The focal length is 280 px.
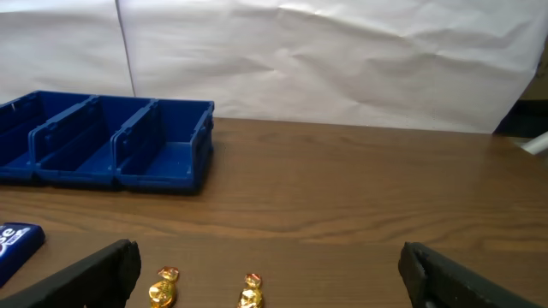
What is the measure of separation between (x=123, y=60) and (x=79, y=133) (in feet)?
0.676

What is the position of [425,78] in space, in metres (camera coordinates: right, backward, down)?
(0.314, -0.570, -0.161)

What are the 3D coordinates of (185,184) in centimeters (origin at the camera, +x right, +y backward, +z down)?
(-11.0, -35.4, 3.5)

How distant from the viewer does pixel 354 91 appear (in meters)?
0.582

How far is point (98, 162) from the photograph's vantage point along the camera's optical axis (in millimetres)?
426

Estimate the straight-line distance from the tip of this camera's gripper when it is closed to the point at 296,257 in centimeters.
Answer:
21.7

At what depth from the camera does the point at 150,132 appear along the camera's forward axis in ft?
1.391

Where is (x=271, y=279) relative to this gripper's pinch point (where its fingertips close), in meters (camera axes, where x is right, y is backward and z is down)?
(-0.001, -0.175, 0.090)

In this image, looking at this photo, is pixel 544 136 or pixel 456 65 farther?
pixel 544 136

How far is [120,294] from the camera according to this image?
0.086 metres

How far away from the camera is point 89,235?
30.7cm

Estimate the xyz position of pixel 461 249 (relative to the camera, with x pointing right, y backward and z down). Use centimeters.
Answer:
(22.0, -32.4, 10.8)

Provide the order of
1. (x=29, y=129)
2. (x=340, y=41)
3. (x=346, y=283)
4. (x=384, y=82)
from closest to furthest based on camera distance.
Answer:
(x=346, y=283) → (x=29, y=129) → (x=340, y=41) → (x=384, y=82)

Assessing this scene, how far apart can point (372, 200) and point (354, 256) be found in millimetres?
112

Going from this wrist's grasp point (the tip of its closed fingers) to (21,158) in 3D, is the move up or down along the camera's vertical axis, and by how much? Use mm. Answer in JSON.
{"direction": "up", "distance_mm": 28}

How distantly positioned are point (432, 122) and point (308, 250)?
481 millimetres

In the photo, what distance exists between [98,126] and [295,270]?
388 mm

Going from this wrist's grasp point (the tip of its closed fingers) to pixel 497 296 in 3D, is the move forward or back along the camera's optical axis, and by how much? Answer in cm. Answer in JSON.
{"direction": "back", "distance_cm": 3.7}

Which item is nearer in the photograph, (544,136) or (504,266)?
(504,266)

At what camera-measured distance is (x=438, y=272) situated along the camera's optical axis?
78 millimetres

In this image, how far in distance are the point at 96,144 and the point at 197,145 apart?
0.206 meters

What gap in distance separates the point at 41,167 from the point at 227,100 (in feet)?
1.103

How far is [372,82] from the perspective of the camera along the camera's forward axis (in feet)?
1.882

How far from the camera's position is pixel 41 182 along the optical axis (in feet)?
1.205

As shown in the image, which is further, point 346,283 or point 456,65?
point 456,65

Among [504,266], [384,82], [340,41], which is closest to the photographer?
[504,266]

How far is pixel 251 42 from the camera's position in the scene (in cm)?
52.9
